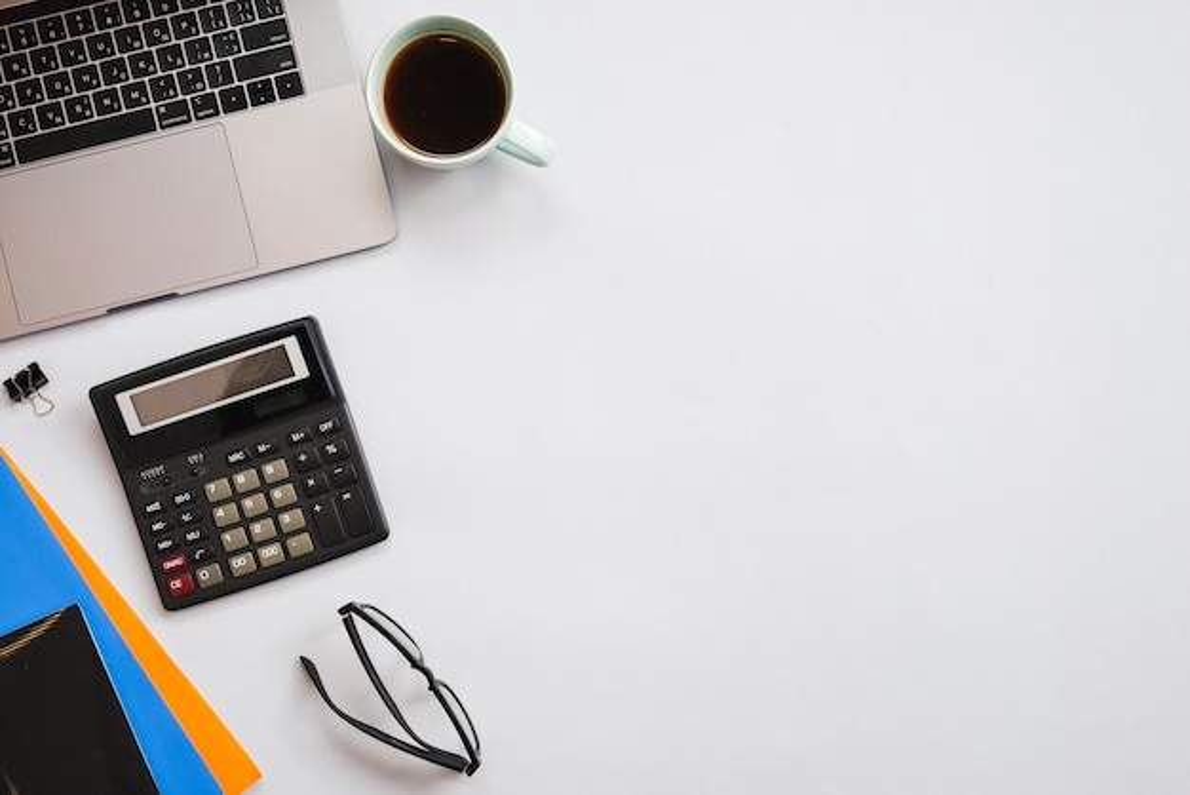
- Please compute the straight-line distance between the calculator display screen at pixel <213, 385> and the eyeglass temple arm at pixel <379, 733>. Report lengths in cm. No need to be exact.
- Roughly 25 cm.
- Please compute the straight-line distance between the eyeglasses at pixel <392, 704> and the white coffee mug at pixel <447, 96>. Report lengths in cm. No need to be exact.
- Roughly 39 cm.
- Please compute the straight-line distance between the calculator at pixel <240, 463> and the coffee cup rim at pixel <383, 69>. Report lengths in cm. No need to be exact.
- Roughly 27 cm.
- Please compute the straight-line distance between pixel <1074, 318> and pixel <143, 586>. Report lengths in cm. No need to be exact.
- Roughly 64 cm.
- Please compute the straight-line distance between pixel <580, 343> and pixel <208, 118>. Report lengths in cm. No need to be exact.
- Roughly 28 cm.
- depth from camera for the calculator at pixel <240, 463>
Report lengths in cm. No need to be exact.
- Roughly 106 cm.
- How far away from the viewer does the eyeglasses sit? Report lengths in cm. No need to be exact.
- Roughly 105 cm.
